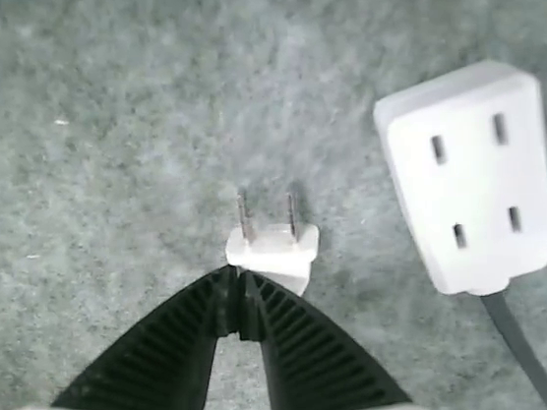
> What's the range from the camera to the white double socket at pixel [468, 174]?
95 mm
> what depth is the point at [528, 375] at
142 mm
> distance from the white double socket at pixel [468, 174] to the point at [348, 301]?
55 mm
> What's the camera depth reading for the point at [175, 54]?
102 mm
